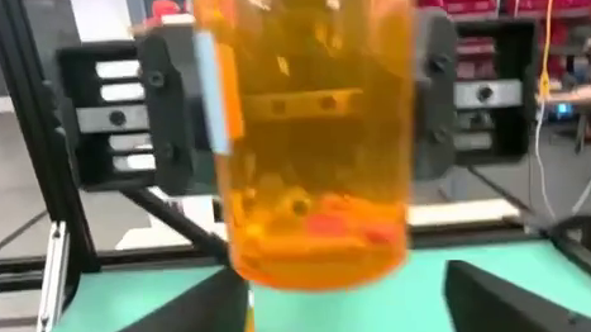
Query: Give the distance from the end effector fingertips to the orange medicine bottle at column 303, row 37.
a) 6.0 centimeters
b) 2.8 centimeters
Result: a) 6.0 centimeters
